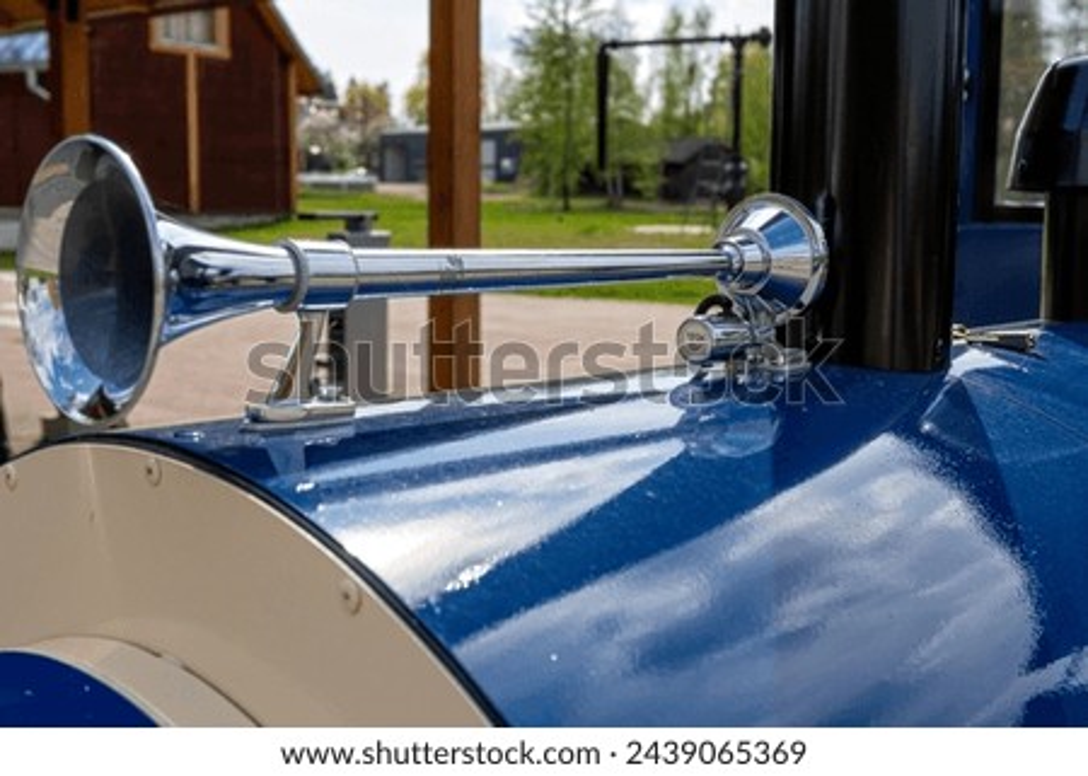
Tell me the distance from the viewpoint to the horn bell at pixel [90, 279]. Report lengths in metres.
It's roughly 1.004 metres from the lens.
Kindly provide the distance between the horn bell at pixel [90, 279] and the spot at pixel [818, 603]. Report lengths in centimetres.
Straight line: 36.3 centimetres.
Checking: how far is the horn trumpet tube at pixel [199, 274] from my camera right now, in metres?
Somewhere near 0.947 metres.
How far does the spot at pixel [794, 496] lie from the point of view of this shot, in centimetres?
Roughly 100.5 centimetres.
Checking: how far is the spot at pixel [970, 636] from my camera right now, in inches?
The depth is 38.1 inches.
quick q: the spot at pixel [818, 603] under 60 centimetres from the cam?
No.
